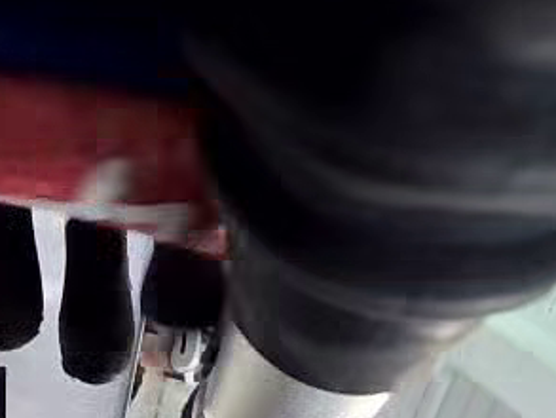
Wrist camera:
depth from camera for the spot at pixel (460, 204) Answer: It's 6.6 centimeters away.
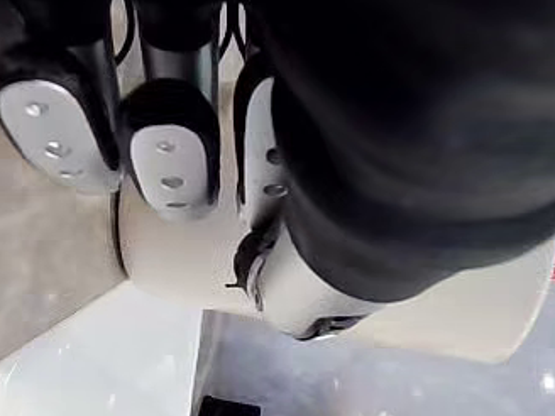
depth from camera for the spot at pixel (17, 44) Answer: It's 9.0 centimeters away.
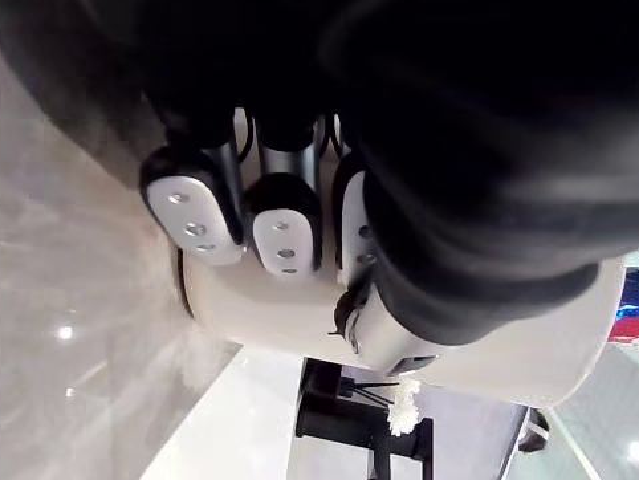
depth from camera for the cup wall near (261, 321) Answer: It's 16.3 centimeters away.
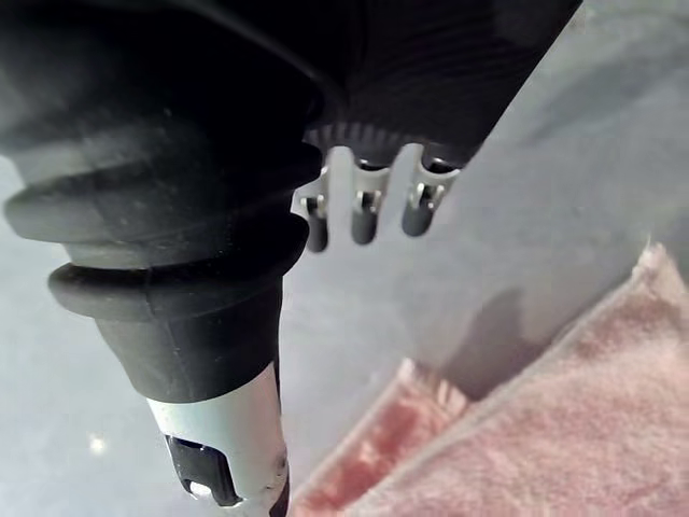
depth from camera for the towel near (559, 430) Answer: It's 17.7 centimeters away.
